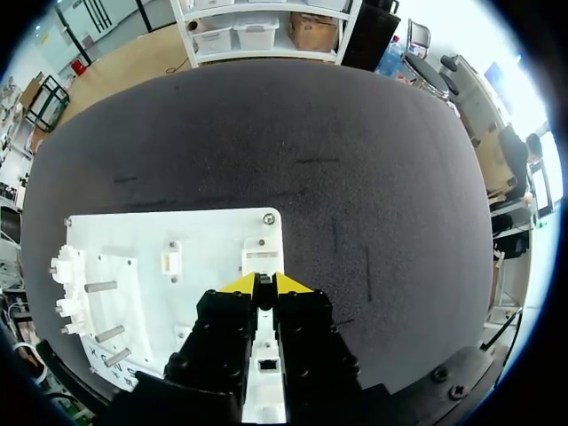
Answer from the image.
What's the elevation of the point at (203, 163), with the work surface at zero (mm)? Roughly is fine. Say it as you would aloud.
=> Zero millimetres
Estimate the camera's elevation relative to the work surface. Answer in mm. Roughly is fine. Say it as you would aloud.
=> One hundred sixty-one millimetres
